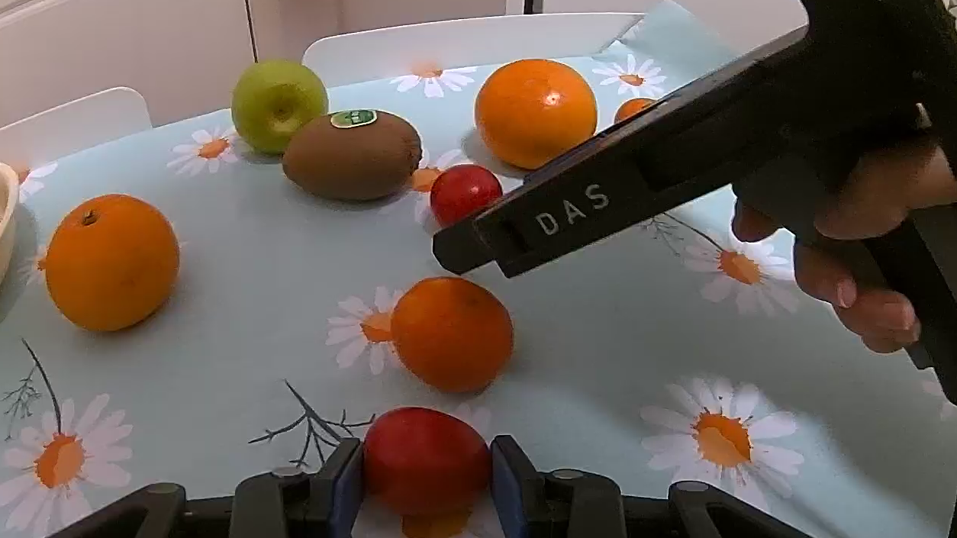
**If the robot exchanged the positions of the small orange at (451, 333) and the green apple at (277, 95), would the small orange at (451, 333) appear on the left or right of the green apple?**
left

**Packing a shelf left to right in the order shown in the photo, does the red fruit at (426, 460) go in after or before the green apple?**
after

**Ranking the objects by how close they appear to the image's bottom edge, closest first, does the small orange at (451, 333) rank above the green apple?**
yes

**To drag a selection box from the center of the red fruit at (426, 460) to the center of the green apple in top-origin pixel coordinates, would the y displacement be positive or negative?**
negative

